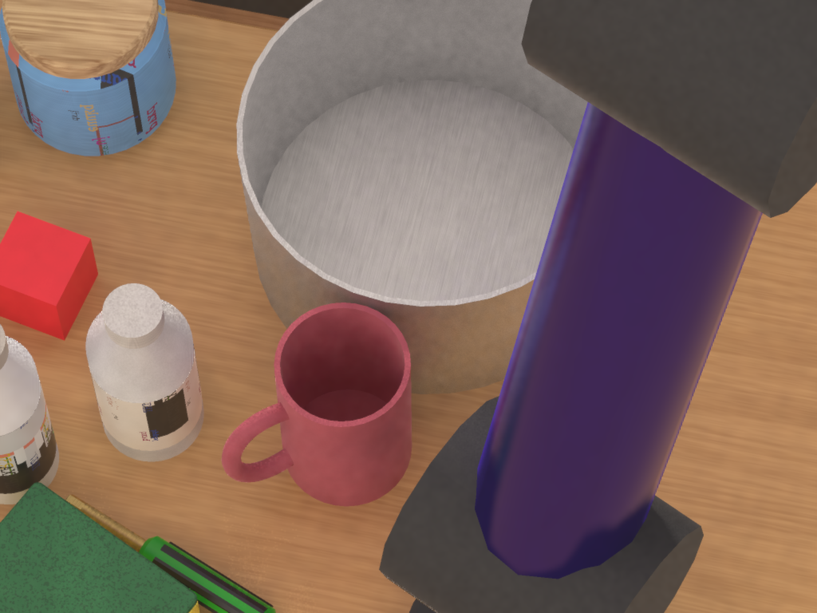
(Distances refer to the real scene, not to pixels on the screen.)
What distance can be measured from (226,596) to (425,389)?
15.9 centimetres

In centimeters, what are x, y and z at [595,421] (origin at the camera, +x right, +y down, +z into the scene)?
(7.8, 4.8, 131.8)

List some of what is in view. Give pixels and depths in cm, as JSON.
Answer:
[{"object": "bottle", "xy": [144, 374], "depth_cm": 159.0}, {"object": "pot", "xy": [407, 173], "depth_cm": 174.6}]

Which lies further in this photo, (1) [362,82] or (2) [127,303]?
(1) [362,82]

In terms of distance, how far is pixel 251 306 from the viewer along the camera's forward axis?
1.716 meters

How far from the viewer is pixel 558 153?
1751 mm

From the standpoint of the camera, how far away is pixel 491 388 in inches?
66.70

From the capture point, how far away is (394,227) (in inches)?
68.18

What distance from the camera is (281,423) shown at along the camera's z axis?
64.05 inches

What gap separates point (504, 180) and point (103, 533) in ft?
0.999

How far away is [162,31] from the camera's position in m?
1.699

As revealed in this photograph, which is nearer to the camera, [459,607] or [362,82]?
[459,607]

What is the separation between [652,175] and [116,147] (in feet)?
1.982

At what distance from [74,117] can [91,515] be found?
0.220 m

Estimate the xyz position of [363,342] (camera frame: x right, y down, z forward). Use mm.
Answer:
(-23, 18, 1632)

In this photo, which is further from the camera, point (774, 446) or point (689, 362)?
point (774, 446)

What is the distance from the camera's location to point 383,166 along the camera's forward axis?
1.748 metres

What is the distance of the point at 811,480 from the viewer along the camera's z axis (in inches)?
65.75
